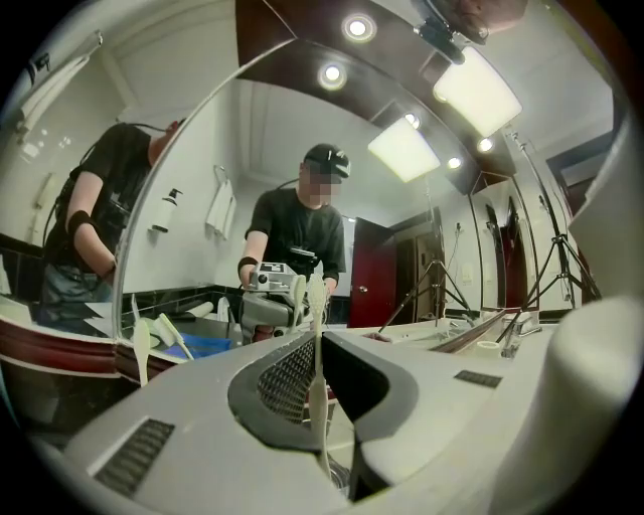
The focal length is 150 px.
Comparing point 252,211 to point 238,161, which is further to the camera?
point 252,211

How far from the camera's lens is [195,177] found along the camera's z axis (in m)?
0.598

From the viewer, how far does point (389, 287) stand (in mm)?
1873

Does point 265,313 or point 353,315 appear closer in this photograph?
point 265,313

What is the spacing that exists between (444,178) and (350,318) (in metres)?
1.689

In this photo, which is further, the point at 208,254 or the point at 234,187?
the point at 234,187

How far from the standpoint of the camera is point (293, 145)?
1.183 metres

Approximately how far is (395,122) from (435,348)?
973 millimetres

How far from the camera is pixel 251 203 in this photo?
1.535 metres

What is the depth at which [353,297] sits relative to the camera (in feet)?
5.410

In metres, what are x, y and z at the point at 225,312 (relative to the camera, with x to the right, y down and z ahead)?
(-0.622, 0.394, 0.893)

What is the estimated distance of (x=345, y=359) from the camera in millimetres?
75

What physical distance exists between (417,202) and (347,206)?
3.044 ft

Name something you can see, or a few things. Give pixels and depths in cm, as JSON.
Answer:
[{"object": "white toothbrush", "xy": [316, 355], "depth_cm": 9.6}]

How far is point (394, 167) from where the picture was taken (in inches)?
34.44

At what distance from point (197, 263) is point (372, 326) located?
1872 mm

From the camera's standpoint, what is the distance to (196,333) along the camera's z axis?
1.345 feet

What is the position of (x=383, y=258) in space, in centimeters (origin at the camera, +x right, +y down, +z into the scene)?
(86.5, 5.3, 190.2)
